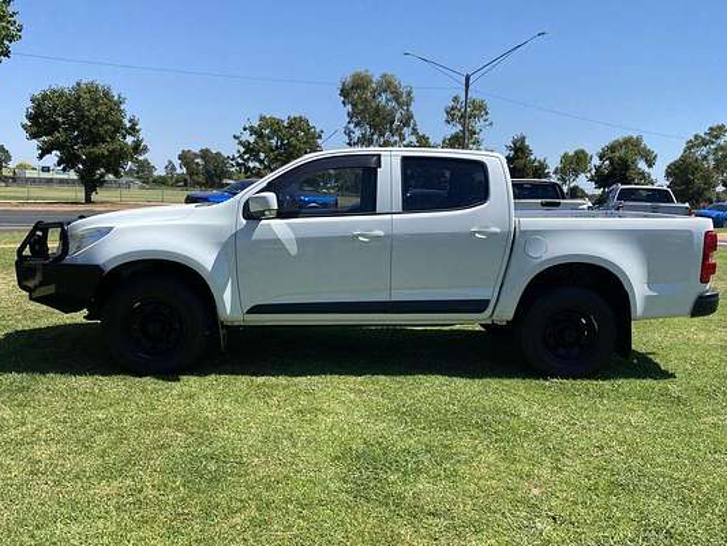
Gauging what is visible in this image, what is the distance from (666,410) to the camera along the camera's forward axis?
5.14 metres

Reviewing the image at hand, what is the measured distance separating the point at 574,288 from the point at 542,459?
6.88 ft

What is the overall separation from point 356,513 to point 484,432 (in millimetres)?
1375

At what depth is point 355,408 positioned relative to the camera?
5.00 metres

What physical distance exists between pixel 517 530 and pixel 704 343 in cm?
491

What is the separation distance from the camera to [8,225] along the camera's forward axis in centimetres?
2256

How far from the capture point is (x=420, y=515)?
3474 mm

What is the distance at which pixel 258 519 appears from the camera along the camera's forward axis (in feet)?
11.2

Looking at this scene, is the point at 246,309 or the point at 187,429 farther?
the point at 246,309

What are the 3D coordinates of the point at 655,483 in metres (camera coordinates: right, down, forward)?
(1.58, 1.14, 3.88)

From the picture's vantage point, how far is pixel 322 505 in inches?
140

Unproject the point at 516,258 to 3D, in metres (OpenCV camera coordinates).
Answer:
(1.24, -0.12, 5.81)

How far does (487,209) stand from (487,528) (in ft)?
9.79

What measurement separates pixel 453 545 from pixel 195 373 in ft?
10.4

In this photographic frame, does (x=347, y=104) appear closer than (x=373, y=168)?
No

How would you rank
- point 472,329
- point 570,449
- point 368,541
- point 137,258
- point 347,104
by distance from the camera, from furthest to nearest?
point 347,104
point 472,329
point 137,258
point 570,449
point 368,541

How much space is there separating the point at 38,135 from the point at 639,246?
40.1m

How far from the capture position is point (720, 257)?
18.1 meters

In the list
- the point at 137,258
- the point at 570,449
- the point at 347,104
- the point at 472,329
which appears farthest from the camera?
the point at 347,104

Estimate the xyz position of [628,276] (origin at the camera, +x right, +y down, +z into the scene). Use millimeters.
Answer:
(2151, 27, 5810)

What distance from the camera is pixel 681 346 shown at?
7.22 metres

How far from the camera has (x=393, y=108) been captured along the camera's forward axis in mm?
76142

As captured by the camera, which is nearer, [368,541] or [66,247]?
[368,541]
